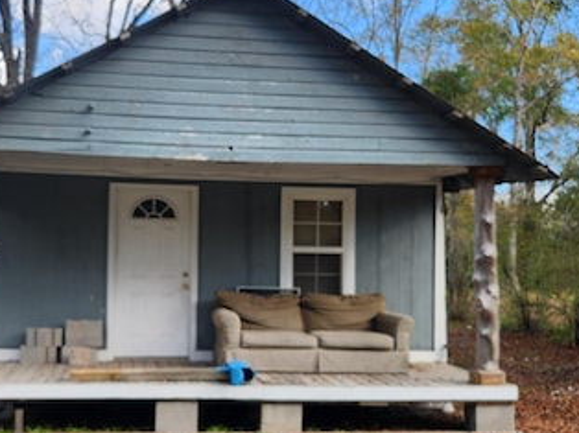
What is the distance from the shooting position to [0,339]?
7685mm

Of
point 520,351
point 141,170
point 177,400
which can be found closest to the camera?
point 177,400

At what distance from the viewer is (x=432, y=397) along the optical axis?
21.3 ft

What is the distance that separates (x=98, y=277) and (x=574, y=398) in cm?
545

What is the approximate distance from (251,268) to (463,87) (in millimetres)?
9761

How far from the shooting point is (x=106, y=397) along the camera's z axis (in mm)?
6052

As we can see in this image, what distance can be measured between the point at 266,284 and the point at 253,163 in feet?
6.44

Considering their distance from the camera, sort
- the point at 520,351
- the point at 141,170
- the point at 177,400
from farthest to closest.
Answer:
the point at 520,351 > the point at 141,170 > the point at 177,400

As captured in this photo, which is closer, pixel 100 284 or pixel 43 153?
pixel 43 153

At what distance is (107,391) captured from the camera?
6.09 meters

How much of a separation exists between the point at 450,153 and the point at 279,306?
7.89 feet

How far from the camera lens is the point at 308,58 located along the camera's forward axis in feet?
22.8

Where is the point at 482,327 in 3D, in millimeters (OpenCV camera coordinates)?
(1806, 1046, 6878)

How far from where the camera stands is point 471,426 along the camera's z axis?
6.67 m

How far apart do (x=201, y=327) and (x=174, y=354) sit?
0.45m

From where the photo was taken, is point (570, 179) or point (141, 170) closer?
point (141, 170)

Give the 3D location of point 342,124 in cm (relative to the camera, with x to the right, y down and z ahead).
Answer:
(48, -86, 678)

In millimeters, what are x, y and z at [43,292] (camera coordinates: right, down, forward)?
(-2767, 848, 7851)

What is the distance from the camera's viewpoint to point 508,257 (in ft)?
54.3

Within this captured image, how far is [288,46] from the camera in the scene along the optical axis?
695 centimetres

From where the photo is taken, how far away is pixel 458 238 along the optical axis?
729 inches

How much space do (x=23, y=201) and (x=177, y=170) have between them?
1.79 metres

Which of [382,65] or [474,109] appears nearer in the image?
[382,65]
